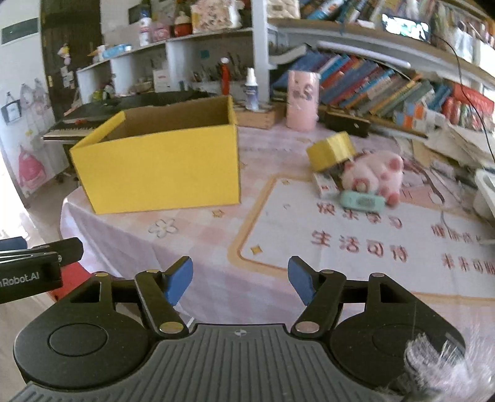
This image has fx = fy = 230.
Q: Could you tell me whether the yellow tape roll at 331,150 would fit into a gap 20 mm wide?
[A] No
[B] Yes
A: A
